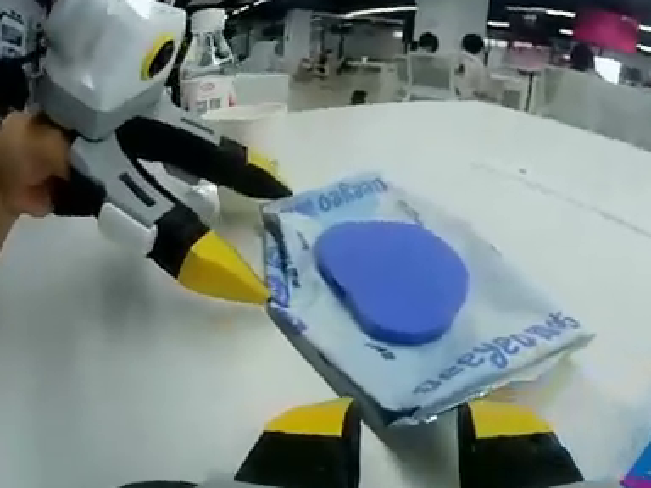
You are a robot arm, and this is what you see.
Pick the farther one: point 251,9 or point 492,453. point 251,9
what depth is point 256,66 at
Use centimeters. 252.3
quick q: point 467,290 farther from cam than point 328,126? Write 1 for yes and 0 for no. 0
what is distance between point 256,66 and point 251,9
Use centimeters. 304.5
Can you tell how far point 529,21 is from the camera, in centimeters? 265.7
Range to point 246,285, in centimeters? 17.0
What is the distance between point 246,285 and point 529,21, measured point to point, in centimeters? 389.7
